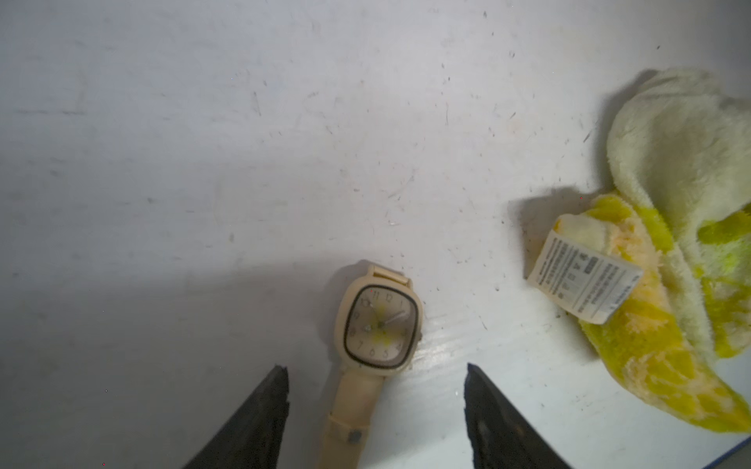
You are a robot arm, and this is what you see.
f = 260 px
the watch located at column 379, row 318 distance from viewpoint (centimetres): 10
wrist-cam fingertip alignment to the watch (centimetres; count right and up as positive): 0, 1
